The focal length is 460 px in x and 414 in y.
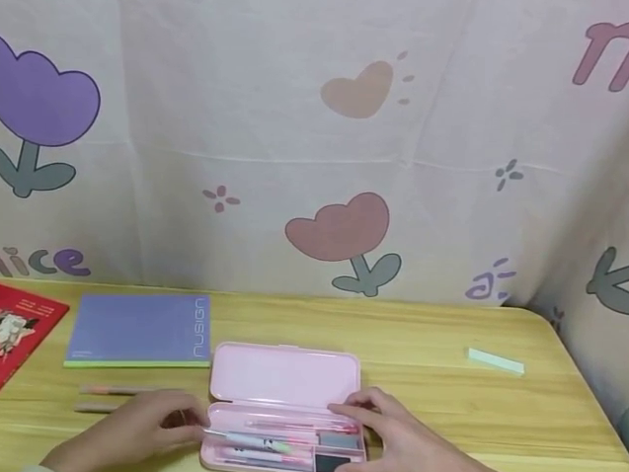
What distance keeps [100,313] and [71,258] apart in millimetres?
109

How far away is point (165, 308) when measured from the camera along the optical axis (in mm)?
696

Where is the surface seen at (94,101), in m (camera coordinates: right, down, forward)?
(-0.253, -0.175, 0.506)

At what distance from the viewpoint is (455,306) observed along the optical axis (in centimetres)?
83.4

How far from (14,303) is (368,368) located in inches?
21.91

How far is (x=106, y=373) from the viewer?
0.584 meters

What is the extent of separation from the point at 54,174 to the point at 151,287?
0.261 m

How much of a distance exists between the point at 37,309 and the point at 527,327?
0.786 m

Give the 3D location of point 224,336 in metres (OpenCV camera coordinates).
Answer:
(-0.137, 0.172, 0.683)

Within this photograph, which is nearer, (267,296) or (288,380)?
(288,380)

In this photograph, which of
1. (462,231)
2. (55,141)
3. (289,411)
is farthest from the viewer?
(462,231)

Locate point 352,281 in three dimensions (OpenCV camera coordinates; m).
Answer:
(0.060, 0.083, 0.771)

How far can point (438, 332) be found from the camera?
2.527 ft

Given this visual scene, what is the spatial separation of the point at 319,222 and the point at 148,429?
0.374 m

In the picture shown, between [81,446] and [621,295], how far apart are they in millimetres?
731

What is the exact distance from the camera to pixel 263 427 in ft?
1.851

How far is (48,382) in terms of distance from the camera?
555 millimetres

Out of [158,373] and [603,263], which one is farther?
[603,263]

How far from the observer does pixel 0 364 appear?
1.831 ft

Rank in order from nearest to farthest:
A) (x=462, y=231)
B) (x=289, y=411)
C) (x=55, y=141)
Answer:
1. (x=55, y=141)
2. (x=289, y=411)
3. (x=462, y=231)

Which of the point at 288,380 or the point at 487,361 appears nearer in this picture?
the point at 288,380

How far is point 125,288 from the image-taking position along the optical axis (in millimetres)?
717

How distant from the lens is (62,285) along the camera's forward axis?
69.4 cm
